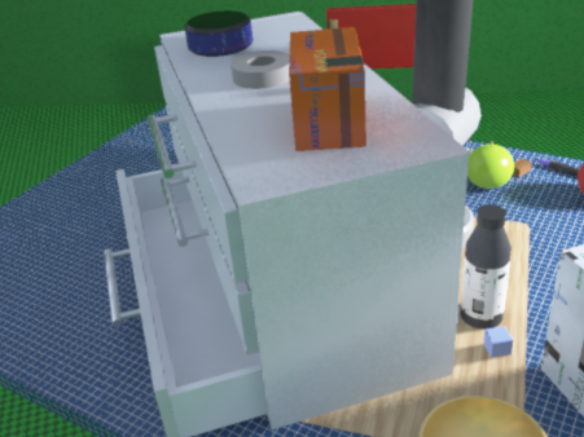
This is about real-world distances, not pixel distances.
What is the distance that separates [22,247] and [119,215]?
0.149 m

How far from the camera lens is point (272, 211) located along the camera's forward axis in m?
0.543

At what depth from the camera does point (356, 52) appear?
1.933 ft

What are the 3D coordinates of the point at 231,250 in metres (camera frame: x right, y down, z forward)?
(-0.052, 0.027, 0.566)

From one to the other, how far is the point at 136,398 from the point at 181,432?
91mm

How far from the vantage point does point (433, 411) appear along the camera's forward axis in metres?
0.632

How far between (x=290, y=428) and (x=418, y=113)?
13.45 inches

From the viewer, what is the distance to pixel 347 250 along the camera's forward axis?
588 millimetres

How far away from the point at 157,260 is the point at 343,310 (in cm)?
37.8

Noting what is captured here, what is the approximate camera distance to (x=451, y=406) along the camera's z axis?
2.110 ft

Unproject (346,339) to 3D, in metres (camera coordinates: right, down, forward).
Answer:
(0.052, 0.117, 0.645)

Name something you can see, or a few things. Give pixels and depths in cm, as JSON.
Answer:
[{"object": "can", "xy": [219, 32], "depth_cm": 80.9}, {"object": "box", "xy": [326, 89], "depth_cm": 56.7}]

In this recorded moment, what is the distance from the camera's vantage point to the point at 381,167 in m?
0.565

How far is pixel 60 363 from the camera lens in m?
0.784

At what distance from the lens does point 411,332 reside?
667 mm
